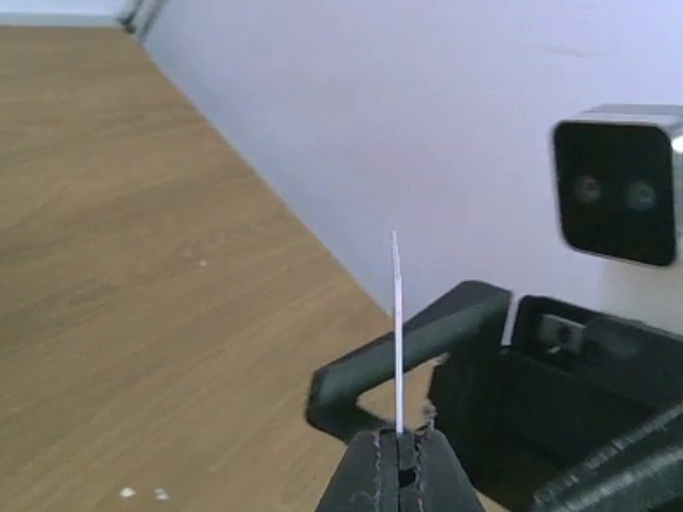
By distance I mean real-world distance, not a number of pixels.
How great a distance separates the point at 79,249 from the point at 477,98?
1.262 ft

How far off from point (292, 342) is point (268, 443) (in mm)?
109

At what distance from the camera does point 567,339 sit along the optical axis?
0.216 m

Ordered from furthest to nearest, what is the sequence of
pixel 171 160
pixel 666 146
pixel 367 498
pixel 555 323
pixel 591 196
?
1. pixel 171 160
2. pixel 555 323
3. pixel 591 196
4. pixel 666 146
5. pixel 367 498

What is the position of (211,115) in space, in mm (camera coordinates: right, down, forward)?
(-154, -168, 823)

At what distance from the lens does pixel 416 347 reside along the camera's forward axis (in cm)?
19.5

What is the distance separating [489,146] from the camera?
665 mm

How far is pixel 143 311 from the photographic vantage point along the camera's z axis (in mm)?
536

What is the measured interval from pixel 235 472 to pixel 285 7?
0.491m

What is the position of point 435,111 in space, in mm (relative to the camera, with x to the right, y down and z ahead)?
(96, -147, 683)

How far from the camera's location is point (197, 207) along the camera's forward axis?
0.654 m

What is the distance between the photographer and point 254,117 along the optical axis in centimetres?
79.2

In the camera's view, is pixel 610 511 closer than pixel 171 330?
Yes

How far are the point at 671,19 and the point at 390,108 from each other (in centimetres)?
28.1

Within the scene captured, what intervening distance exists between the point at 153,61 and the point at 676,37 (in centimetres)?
54.7

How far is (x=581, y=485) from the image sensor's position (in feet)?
0.404

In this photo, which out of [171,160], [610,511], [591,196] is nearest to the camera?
[610,511]

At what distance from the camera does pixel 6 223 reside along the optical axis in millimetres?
517

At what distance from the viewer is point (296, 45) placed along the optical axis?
29.28 inches

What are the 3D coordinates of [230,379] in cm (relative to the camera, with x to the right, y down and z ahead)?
(-8.5, 9.5, 54.2)

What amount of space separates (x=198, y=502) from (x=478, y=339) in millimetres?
311

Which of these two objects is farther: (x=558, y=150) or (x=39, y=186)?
(x=39, y=186)

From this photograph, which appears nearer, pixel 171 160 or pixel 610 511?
pixel 610 511
